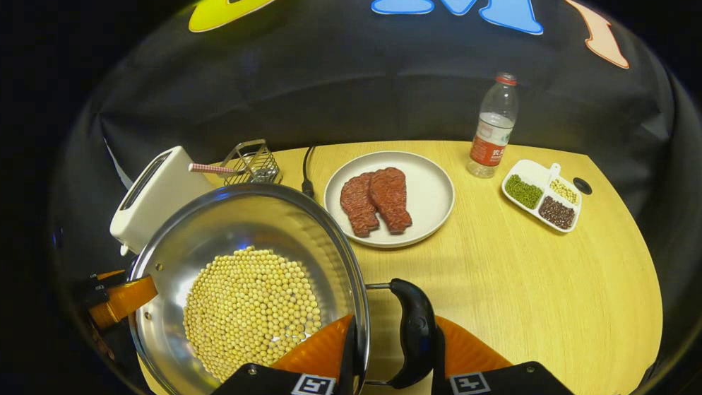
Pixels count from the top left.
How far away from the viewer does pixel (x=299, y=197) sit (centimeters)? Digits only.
19.5
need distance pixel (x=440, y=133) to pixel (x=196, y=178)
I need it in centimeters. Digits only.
51.8
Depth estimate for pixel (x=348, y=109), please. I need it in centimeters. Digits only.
46.8
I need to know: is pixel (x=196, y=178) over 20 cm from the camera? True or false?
true
